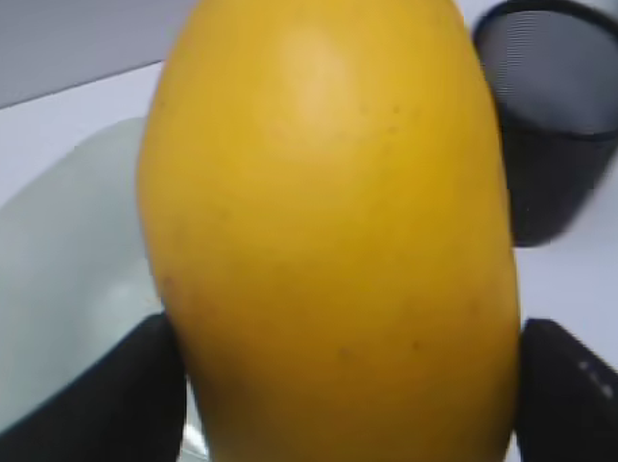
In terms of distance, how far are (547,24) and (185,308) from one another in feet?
0.817

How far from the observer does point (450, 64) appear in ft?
0.302

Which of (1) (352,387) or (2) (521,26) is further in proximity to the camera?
(2) (521,26)

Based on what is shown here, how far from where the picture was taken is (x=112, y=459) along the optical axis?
3.52 inches

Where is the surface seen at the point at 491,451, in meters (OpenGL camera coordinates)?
(0.030, -0.036, -0.110)

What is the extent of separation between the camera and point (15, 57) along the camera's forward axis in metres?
0.356

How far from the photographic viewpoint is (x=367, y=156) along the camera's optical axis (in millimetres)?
85

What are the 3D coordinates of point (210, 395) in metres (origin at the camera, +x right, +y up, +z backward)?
(-0.015, -0.025, -0.106)

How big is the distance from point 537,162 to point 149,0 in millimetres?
225

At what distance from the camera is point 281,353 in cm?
9.2

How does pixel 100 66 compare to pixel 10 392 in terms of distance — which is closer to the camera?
pixel 10 392

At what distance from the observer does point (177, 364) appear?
0.114 meters

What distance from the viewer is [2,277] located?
279mm

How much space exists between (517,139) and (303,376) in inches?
7.92

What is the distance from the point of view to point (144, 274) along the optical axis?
1.062ft

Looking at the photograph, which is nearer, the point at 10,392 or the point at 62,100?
the point at 10,392

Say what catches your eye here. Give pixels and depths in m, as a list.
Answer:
- mango (322, 130): 0.084 m
- plate (38, 278): 0.290 m
